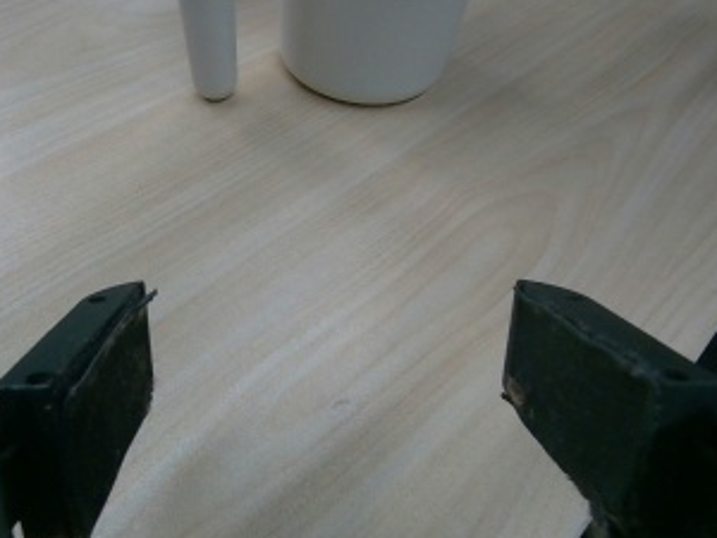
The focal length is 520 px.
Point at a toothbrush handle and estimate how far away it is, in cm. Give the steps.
Position in the image: (213, 53)
Edge pixels: (186, 45), (236, 41)
Apparent span = √((236 - 186)² + (45 - 41)²) = 50 px
Real span ≈ 1.8 cm
Depth = focal length × real span / apparent span = 520 × 1.8 / 50 = 18.7 cm
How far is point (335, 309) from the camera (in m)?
0.15
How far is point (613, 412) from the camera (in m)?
0.07
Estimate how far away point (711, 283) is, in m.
0.16
